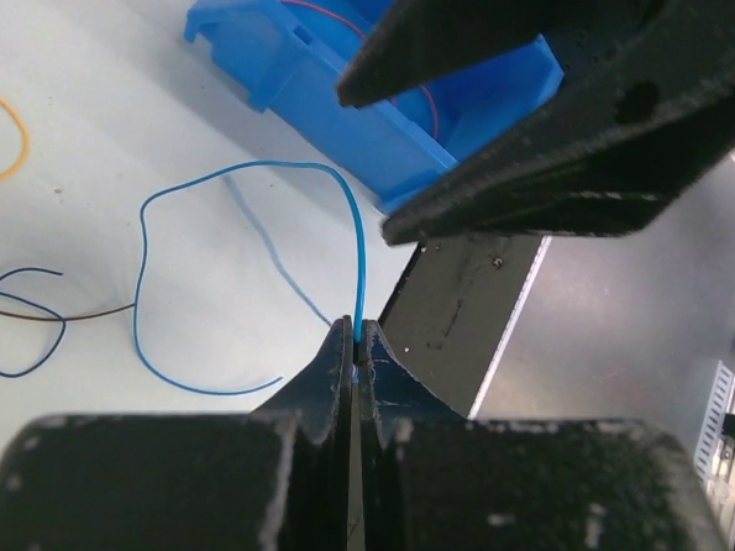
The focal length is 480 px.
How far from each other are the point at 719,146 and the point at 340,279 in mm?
310

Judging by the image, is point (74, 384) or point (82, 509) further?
point (74, 384)

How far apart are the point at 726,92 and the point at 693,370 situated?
0.646 metres

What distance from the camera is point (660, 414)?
57.4 centimetres

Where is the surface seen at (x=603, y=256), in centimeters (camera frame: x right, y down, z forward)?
(26.8, -2.2, 54.8)

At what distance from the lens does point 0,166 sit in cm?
29.7

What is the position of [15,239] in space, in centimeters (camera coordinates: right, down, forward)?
(-22.2, -2.3, 29.8)

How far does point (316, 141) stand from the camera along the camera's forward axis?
38.8cm

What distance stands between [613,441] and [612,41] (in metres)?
0.145

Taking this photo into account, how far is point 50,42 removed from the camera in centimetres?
31.4

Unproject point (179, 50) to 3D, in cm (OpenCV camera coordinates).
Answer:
(-13.9, -16.7, 35.2)

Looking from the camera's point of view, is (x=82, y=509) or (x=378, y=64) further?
(x=378, y=64)

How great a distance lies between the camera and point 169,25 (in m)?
0.350

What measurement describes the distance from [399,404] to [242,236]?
30.4 cm

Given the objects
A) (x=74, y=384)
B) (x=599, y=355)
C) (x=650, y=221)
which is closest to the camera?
(x=650, y=221)

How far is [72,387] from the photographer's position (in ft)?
1.005

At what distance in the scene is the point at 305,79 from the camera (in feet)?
1.029

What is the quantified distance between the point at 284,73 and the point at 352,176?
11.5cm

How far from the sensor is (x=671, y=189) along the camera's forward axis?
127mm

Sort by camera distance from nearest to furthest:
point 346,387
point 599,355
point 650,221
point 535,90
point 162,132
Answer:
point 346,387, point 650,221, point 162,132, point 535,90, point 599,355

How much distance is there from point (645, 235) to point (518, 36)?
50.7 centimetres

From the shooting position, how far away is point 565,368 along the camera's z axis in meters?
0.508

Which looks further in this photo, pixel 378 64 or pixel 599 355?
pixel 599 355
